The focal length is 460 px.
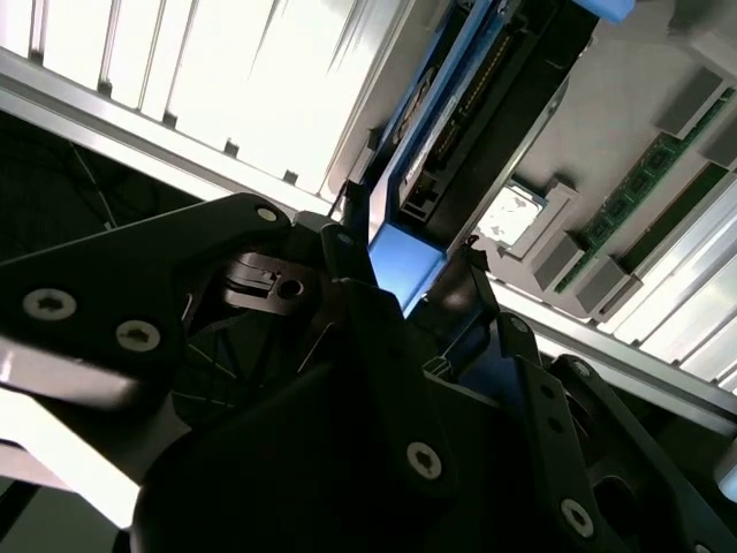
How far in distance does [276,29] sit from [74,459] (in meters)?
0.24

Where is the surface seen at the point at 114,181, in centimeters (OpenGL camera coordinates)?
(-63.2, 23.2, -113.4)

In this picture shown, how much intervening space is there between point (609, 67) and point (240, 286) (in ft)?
0.78

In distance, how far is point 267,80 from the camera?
0.26 metres

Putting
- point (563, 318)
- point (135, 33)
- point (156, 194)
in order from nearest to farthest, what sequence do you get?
point (135, 33) → point (563, 318) → point (156, 194)

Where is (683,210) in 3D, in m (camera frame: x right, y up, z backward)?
(0.188, 0.038, -0.268)

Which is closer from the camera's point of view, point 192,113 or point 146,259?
point 146,259

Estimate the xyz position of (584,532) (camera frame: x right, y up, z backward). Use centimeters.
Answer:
(3.1, -3.7, -6.5)

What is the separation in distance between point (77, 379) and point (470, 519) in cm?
5.9

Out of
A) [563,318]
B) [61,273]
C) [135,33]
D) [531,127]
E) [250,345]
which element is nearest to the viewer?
[61,273]

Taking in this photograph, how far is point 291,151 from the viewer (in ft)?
0.91

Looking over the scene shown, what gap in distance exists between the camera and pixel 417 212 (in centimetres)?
13.0

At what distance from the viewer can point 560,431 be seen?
0.278 ft

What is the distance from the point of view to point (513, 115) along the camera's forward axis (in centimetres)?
11.8

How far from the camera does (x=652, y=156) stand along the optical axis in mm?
254

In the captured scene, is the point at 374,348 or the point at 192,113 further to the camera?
the point at 192,113

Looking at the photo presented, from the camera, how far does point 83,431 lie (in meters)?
0.06

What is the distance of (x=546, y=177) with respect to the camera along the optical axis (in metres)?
0.27

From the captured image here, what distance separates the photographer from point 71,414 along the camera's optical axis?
0.06 meters

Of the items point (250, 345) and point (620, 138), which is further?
point (250, 345)

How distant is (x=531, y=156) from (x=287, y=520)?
0.832 ft

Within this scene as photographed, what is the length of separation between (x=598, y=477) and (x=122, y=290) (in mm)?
98

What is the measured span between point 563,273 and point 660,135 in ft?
0.30
